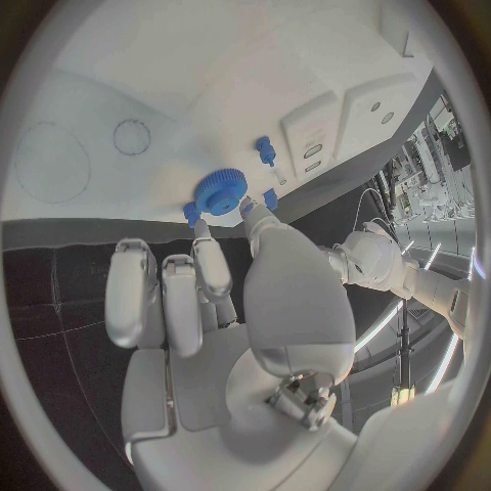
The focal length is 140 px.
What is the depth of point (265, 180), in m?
0.180
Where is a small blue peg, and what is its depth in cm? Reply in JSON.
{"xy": [266, 150], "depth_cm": 10.6}
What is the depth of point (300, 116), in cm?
8.6
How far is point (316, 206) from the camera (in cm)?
51.5
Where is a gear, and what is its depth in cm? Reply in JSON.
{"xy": [218, 190], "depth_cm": 13.5}
